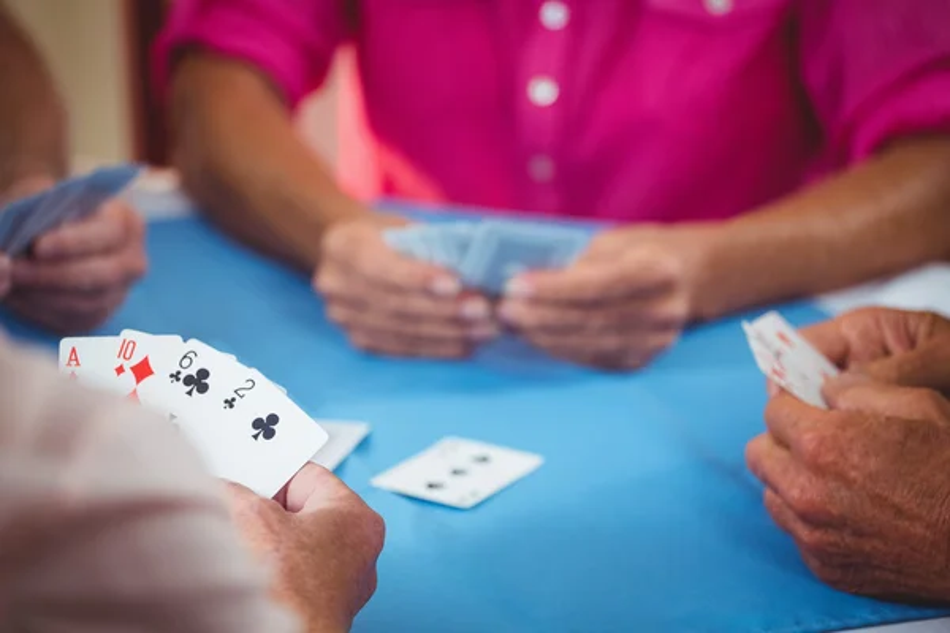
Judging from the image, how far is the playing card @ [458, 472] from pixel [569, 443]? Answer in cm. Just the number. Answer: 8.2
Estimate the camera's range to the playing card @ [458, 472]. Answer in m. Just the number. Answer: 0.876
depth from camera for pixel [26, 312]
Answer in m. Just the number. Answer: 1.047
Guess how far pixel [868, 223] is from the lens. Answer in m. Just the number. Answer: 1.186
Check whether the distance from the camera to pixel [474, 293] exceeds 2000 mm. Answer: Nope
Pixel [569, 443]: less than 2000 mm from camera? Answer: Yep
